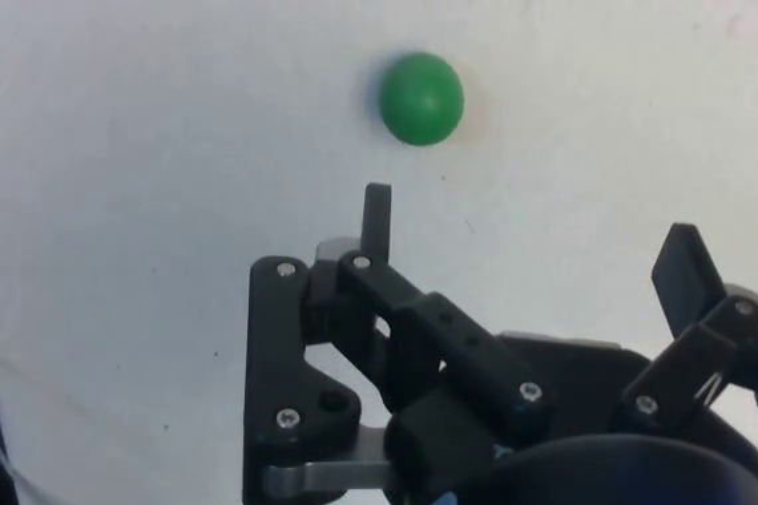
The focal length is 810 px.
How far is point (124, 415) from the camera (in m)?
0.591
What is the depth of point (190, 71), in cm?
42.3
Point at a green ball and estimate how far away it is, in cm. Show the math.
Position in the image: (422, 97)
Edges: (420, 52), (420, 145)
Size in pixels = 145 − 52 = 93 px
Physical size ≈ 4.3 cm
Depth = focal length × physical size ÷ size in pixels = 810 × 4.3 ÷ 93 = 37.5 cm
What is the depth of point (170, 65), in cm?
42.1
